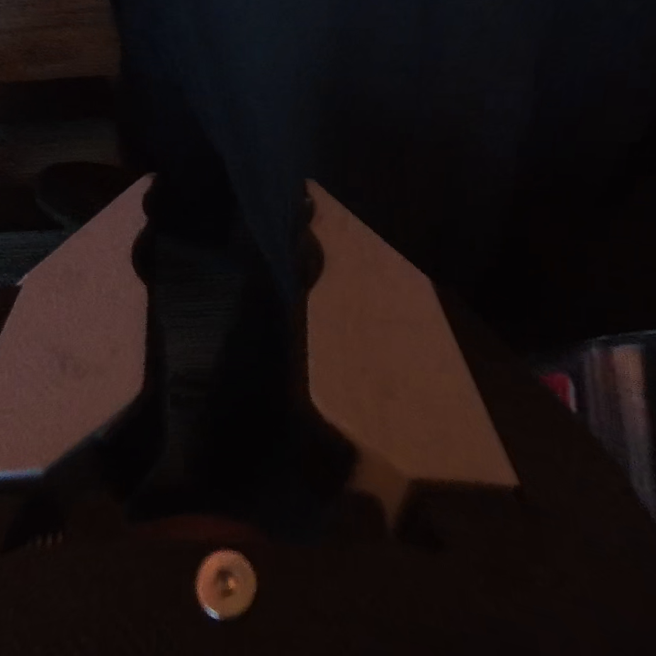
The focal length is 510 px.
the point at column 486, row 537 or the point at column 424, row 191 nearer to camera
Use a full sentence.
Weighing the point at column 486, row 537 against the point at column 424, row 191 for camera distance, the nearer is the point at column 486, row 537.

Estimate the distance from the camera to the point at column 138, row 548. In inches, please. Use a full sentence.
The estimated depth of the point at column 138, row 548 from the camera is 2.1 in.

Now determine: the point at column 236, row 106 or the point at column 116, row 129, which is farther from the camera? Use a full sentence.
Of the point at column 236, row 106 and the point at column 116, row 129, the one sitting further away is the point at column 116, row 129.

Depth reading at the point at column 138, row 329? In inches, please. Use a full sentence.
Looking through the camera, the point at column 138, row 329 is about 3.2 in away.

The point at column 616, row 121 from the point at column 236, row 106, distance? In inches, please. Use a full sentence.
The vector from the point at column 616, row 121 to the point at column 236, row 106 has a length of 5.4 in.

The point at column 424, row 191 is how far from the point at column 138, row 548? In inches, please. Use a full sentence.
In the real scene, the point at column 138, row 548 and the point at column 424, row 191 are separated by 6.2 in, point to point.

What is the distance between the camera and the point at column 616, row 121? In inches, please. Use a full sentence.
The estimated depth of the point at column 616, row 121 from the camera is 7.6 in.

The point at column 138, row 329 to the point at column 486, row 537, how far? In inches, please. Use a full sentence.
The direct distance between the point at column 138, row 329 and the point at column 486, row 537 works out to 2.2 in.

